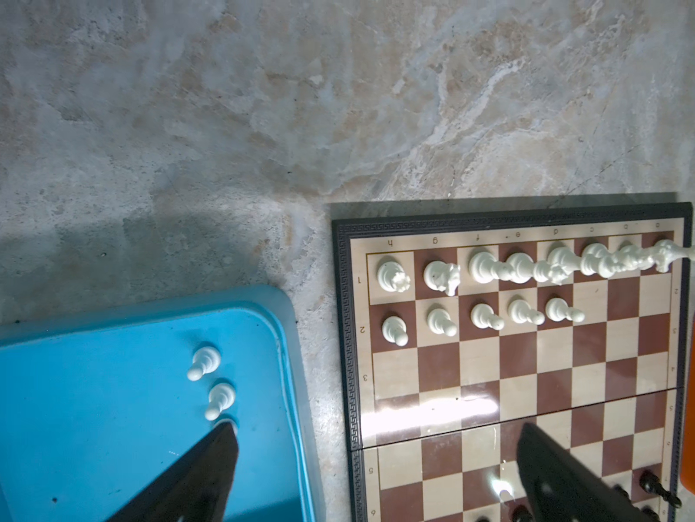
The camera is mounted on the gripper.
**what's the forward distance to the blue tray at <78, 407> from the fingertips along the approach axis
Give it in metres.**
0.066 m

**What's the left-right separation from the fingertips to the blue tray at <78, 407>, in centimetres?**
18.1 cm to the left

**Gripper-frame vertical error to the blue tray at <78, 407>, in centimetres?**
6.4 cm down

